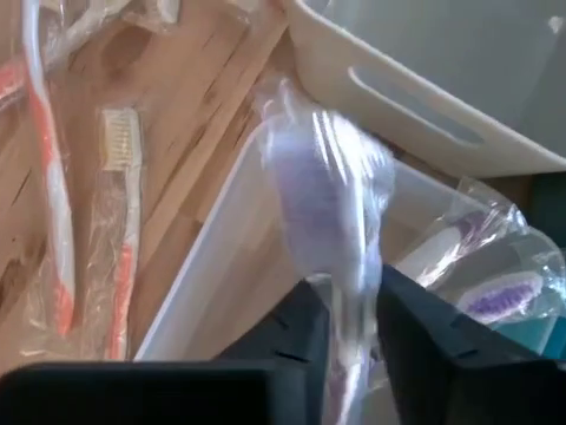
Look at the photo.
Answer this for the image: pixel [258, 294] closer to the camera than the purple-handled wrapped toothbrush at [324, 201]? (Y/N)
N.

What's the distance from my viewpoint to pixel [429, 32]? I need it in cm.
Roughly 20.4 cm.

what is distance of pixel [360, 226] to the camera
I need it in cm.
Roughly 9.9 cm.

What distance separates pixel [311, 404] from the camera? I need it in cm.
Roughly 6.2 cm.

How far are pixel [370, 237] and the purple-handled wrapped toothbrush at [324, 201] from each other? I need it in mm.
Roughly 16 mm.

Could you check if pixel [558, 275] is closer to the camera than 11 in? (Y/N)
Y.

